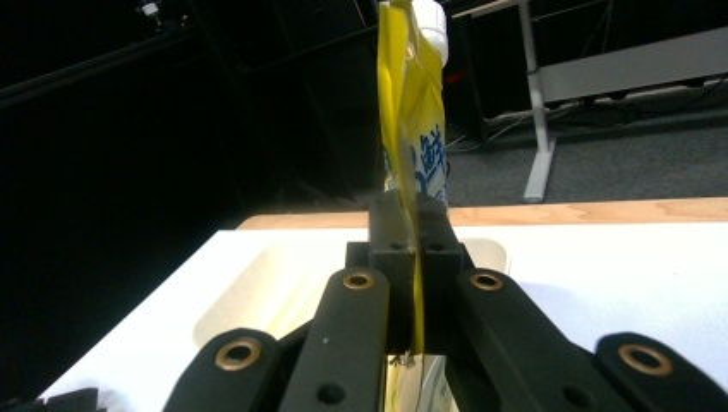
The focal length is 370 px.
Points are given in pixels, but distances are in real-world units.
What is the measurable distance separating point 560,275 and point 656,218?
0.127 m

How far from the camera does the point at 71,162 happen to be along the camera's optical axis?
102.6cm

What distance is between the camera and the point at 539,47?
5.758 ft

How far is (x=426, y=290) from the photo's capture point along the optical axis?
3.08 inches

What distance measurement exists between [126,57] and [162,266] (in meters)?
0.674

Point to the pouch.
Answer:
(421, 129)

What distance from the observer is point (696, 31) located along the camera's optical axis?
1318mm

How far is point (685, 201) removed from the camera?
1.215ft

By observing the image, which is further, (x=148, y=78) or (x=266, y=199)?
(x=266, y=199)

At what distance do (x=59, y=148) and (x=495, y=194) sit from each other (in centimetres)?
151.7

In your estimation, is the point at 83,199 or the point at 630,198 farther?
the point at 630,198

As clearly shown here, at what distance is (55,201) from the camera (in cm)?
99.2

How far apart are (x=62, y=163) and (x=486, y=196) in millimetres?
1480

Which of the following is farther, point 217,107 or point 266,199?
point 266,199

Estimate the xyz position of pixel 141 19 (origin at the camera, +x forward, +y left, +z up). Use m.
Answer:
(1.227, 0.735, 0.616)

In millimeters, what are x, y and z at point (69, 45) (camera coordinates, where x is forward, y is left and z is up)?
(1056, 837, 456)

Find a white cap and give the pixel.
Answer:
[430,26]

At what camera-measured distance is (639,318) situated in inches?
10.68

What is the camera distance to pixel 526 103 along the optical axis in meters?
1.989
